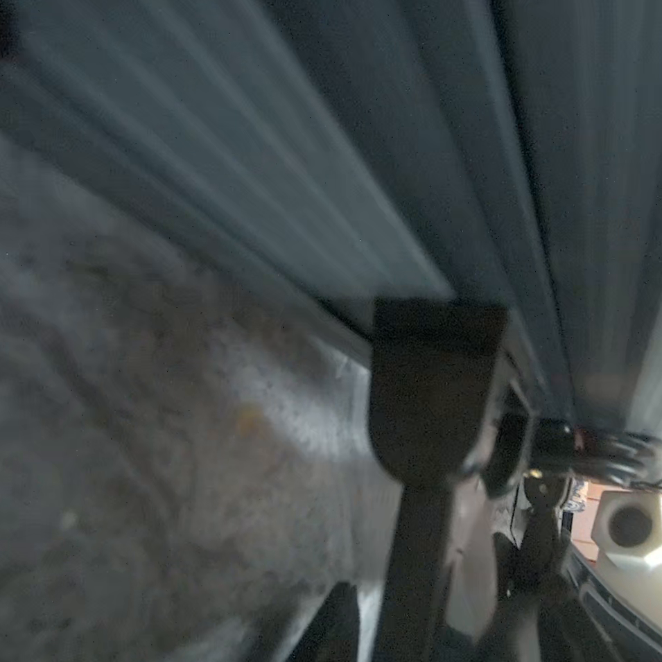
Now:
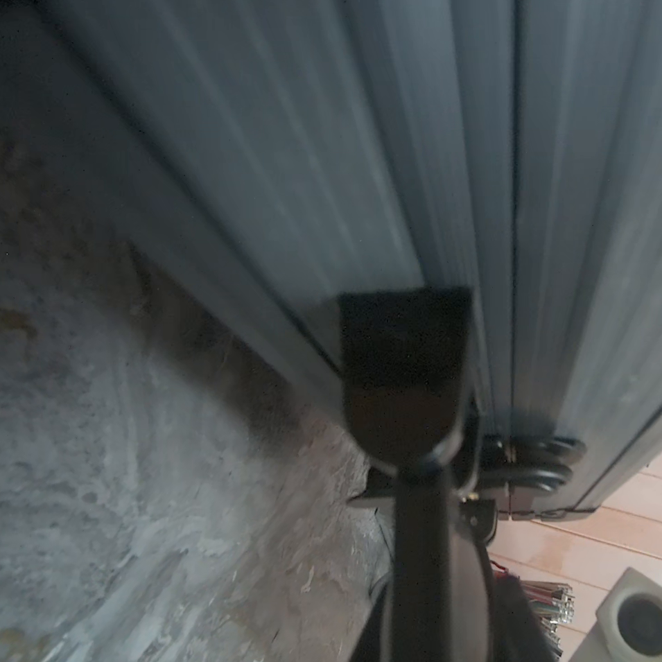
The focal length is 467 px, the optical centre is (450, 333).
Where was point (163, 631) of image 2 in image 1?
out of view
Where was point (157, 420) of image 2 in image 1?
[365, 489]
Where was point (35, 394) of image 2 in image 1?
[275, 494]
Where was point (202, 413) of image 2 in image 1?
hidden
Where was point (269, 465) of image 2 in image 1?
hidden
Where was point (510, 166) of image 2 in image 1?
moved
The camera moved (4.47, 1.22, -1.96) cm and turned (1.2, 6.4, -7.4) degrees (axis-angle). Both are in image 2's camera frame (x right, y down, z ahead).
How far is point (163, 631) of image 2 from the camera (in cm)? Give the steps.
Same point in image 1: out of view, so can't triangulate
Depth by eye ~ 15.0 cm
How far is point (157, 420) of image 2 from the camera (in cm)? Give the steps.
Same point in image 1: (365, 489)
Lens distortion: small, but non-square pixels can throw off triangulation
Depth by eye ~ 13.3 cm
